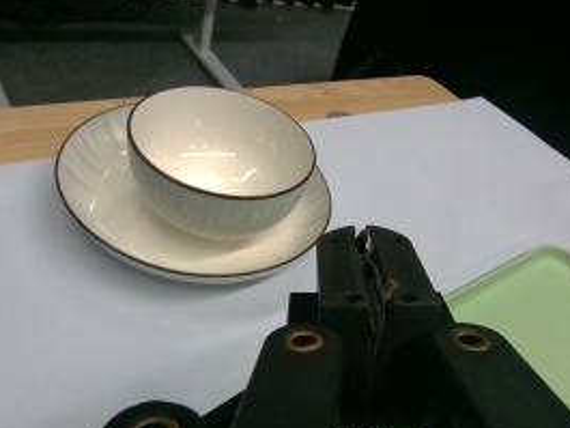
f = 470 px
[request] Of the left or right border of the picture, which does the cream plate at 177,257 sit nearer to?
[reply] Left.
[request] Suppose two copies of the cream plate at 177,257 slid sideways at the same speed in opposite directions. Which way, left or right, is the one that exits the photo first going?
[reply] Left.
